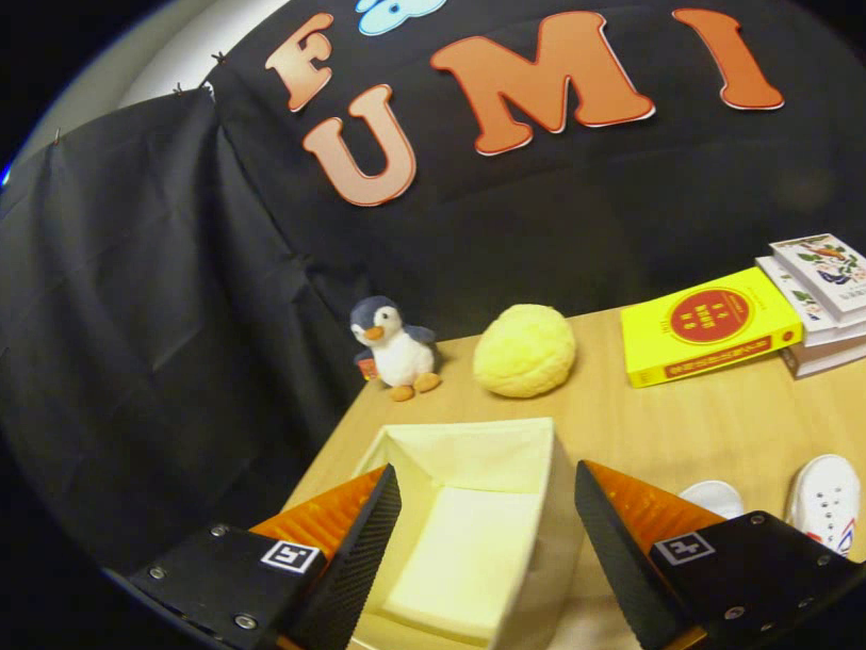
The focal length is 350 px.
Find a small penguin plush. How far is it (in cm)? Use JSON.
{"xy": [397, 341], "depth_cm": 63.5}
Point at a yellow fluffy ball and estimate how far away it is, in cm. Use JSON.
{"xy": [525, 348], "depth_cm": 49.0}
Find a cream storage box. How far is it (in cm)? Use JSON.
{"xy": [483, 551], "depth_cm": 31.9}
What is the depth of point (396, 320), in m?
0.627
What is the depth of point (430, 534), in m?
0.362
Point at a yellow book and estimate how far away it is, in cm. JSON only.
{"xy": [723, 322], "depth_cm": 41.2}
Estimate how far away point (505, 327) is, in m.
0.517
